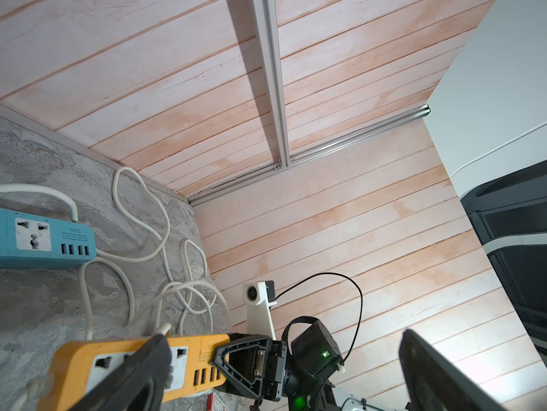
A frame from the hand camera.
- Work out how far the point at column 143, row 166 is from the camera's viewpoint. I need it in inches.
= 23.6
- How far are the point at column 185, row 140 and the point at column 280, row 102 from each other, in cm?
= 24.8
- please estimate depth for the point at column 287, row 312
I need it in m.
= 0.791
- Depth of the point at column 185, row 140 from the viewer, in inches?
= 22.7
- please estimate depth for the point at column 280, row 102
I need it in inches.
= 19.7
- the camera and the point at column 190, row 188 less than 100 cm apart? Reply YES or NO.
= YES
